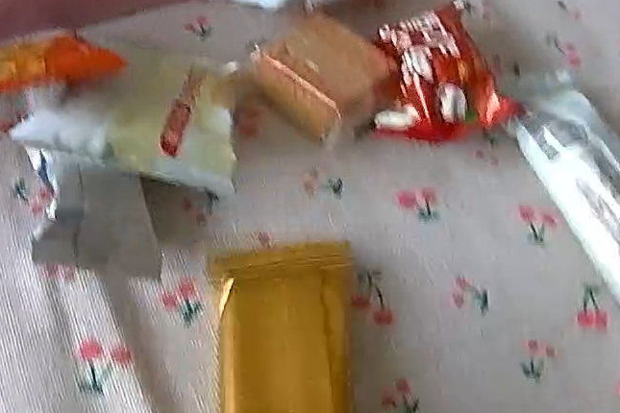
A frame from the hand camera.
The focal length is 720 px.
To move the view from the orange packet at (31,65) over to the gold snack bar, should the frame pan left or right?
right
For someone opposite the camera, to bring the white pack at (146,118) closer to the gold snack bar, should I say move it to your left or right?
left
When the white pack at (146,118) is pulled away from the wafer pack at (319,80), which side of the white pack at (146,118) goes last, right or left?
right
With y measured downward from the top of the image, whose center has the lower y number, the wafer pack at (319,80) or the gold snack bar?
the wafer pack
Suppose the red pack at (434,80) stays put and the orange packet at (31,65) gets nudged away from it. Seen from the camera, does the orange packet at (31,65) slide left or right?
left
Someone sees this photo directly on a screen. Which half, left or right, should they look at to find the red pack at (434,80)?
right
